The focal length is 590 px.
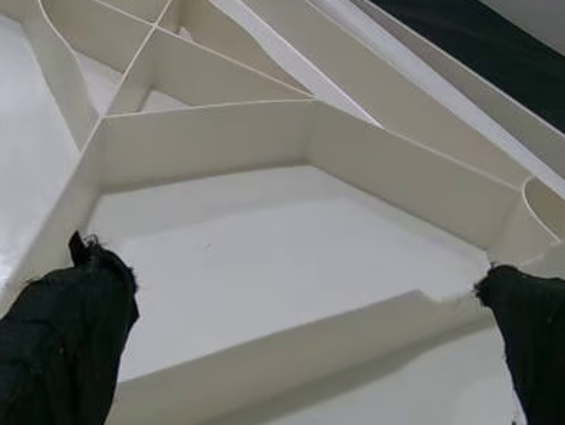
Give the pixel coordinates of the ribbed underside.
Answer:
(286,229)

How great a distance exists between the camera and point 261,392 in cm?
16.4

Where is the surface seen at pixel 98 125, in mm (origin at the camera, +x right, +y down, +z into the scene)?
(-64, -30, 202)

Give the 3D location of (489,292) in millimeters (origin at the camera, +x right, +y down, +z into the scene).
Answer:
(37, 14, 105)

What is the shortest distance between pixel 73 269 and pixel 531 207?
0.19 m

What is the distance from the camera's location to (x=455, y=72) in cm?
33.2

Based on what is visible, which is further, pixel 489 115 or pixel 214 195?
pixel 489 115

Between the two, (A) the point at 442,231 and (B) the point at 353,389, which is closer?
(B) the point at 353,389

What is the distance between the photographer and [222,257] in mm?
198

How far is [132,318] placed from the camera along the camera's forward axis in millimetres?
107

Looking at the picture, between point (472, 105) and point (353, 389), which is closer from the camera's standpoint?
point (353, 389)

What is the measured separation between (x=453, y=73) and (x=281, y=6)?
133mm

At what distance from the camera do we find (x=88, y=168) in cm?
19.7

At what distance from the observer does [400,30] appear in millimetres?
361

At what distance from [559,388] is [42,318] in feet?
0.23

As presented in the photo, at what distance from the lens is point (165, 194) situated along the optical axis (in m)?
0.22

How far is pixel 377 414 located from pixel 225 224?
8.4 cm

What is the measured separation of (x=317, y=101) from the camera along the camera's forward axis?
24.6 centimetres
